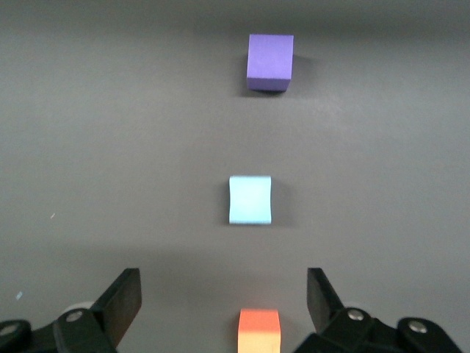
what depth is the orange block @ (260,331) at
In metres, please.
0.409 meters
In the real world, how wide is the purple block @ (270,62)? In metres, please.
0.064 meters
Estimate, in the real 3D scene, the distance from the purple block @ (270,62) to the orange block @ (260,331). In metres, please.
0.384 meters
What's the distance from my viewpoint to the purple block @ (270,62)? In metres, please.
0.397 meters
The blue block @ (251,200) width? In metres, please.
0.063 meters
